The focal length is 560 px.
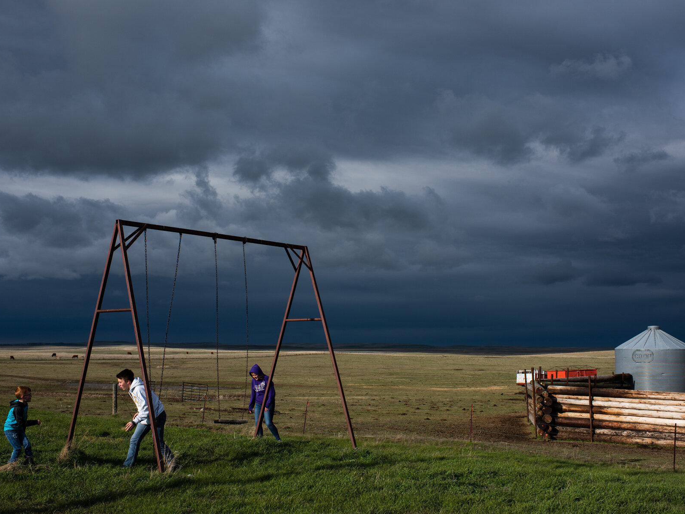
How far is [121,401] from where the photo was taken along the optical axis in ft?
112

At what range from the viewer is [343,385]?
52498mm

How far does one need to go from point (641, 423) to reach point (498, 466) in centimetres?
1216

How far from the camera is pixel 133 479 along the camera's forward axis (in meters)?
9.65

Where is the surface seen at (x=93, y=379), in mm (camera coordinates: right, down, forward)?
(-23241, 11405, 52022)

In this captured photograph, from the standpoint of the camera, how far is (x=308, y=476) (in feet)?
34.3

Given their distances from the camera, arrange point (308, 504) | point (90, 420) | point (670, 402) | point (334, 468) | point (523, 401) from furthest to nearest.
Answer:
point (523, 401) > point (670, 402) > point (90, 420) > point (334, 468) > point (308, 504)

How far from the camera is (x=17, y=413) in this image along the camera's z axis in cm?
1011

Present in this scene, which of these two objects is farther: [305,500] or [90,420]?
[90,420]

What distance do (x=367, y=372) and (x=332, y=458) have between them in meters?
62.0

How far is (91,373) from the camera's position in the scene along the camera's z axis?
199 ft

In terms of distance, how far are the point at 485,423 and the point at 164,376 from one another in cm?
4837

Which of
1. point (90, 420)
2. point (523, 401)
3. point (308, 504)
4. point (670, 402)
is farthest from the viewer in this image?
point (523, 401)

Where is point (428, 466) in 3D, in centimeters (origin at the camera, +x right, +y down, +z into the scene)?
(178, 434, 1162)

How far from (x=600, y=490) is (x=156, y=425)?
8257 millimetres

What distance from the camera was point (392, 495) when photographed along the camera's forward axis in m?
9.36

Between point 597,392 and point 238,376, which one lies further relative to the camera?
point 238,376

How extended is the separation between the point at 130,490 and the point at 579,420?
18.3m

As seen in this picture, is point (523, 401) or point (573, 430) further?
point (523, 401)

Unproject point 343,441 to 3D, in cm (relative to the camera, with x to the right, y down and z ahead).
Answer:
(2, 491, 1491)

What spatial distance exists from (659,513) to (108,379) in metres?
51.6

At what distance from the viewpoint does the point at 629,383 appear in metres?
27.3

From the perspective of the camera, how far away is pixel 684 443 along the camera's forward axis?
66.4ft
